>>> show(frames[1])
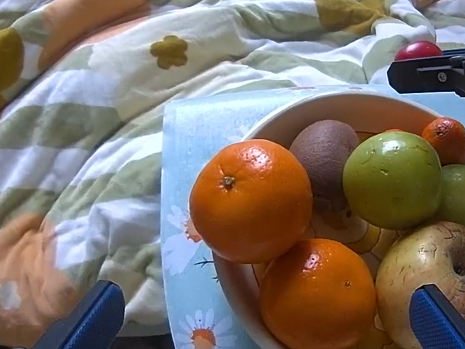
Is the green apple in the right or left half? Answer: right
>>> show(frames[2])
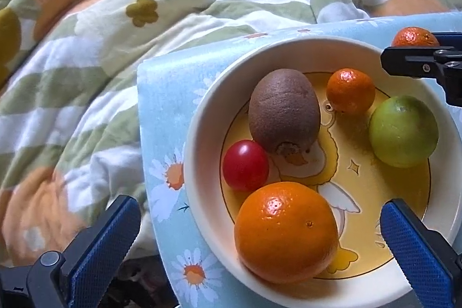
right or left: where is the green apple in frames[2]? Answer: right
